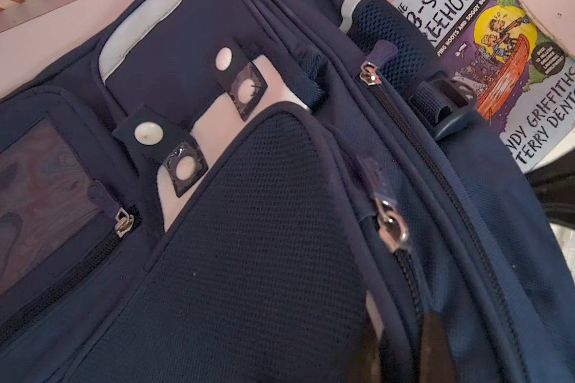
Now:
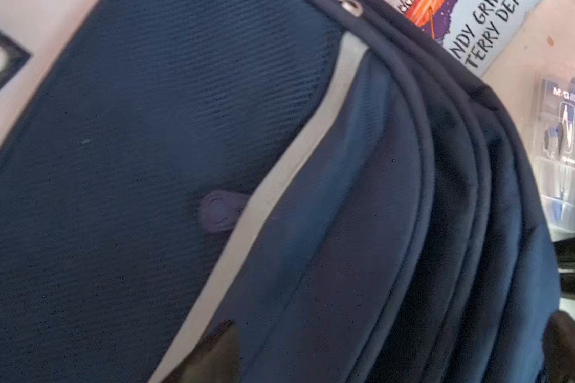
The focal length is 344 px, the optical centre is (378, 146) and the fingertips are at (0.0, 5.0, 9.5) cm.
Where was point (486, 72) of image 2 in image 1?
[533, 168]
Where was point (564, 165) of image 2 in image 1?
out of view
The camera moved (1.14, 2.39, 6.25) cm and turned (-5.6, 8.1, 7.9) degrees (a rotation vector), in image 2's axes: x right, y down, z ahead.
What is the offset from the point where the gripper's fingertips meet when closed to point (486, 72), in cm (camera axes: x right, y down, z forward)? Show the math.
Same point in image 1: (533, 168)
Lens distortion: small, but non-square pixels can throw off triangulation
Depth by eye ≈ 28.3 cm
Right of the camera ≈ 8.8 cm
Down from the camera ≈ -5.8 cm
From the fingertips = (right, down, depth) - fingertips = (8.8, -5.8, 28.3) - (0.0, 5.0, 9.5) = (8.8, -10.8, 18.8) cm
If I closed now, would that point be between the fingertips? no
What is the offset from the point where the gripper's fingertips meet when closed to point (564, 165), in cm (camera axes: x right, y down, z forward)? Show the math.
Same point in image 1: out of view, so can't triangulate
Depth by eye ≈ 26.5 cm
Right of the camera ≈ 14.3 cm
Down from the camera ≈ 1.3 cm
From the fingertips = (right, down, depth) - fingertips = (14.3, 1.3, 26.5) - (0.0, 5.0, 9.5) = (14.3, -3.7, 17.0) cm
If I closed now, would that point be between the fingertips? no
